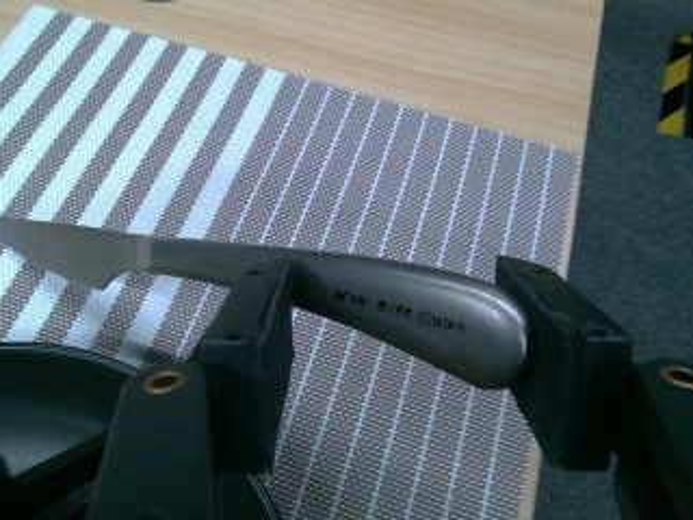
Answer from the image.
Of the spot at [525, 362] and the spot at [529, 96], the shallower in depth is the spot at [525, 362].
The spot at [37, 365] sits 16.1 cm from the camera.
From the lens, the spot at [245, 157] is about 22.4 cm away.
